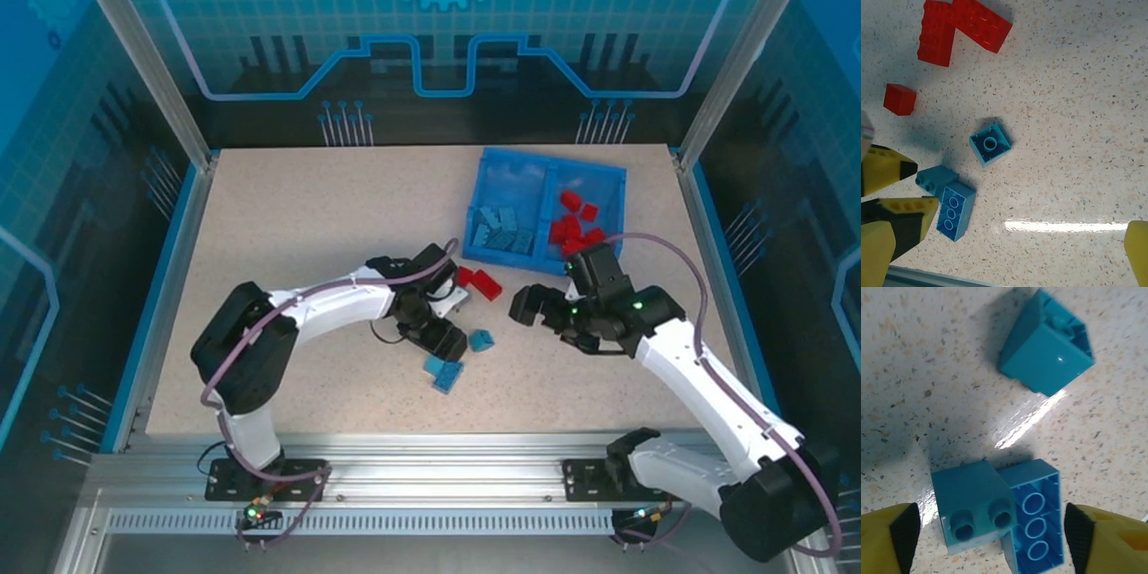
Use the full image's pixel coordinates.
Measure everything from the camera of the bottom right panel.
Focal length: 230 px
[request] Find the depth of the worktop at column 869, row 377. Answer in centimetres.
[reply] 9.9
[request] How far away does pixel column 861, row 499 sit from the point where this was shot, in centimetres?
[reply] 11.1
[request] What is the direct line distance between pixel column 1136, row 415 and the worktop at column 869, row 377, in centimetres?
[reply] 16.6
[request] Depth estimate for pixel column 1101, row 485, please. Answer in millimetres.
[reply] 171
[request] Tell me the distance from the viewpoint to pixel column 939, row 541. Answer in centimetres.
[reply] 13.3
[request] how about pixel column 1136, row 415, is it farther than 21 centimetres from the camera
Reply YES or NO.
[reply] NO
